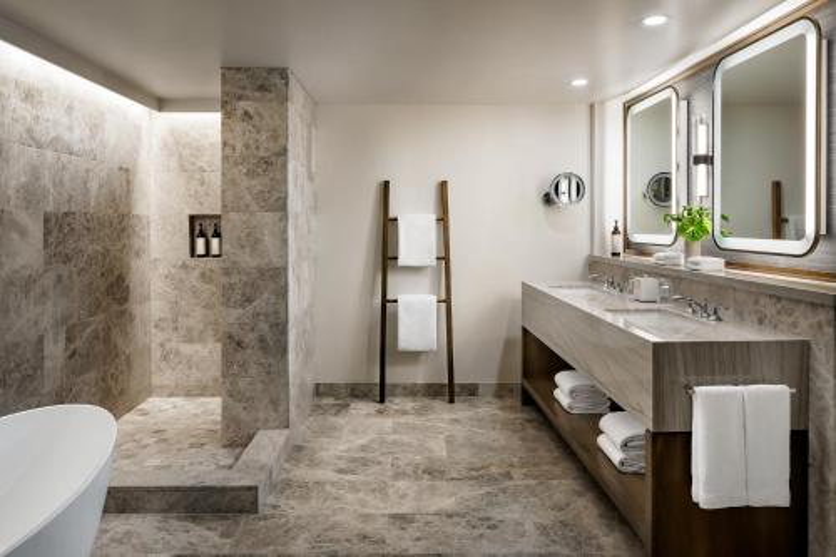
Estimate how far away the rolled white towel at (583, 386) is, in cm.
407.4
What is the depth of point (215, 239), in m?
5.328
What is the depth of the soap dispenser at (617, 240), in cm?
497.3
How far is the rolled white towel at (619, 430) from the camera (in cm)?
315.0
